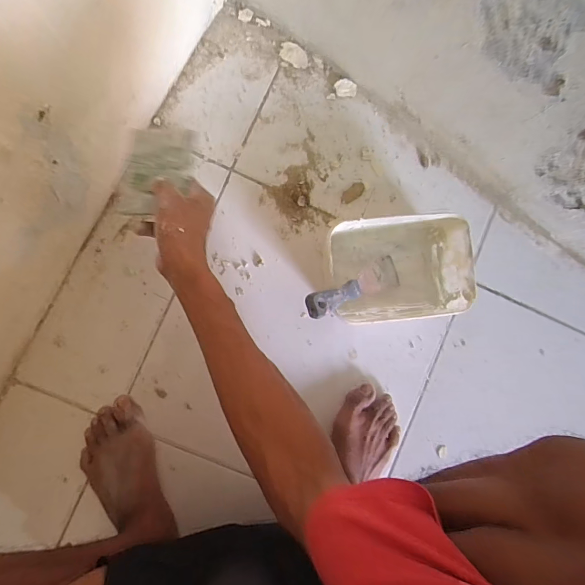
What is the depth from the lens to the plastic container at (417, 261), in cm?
54.6
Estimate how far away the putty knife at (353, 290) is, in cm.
51.0
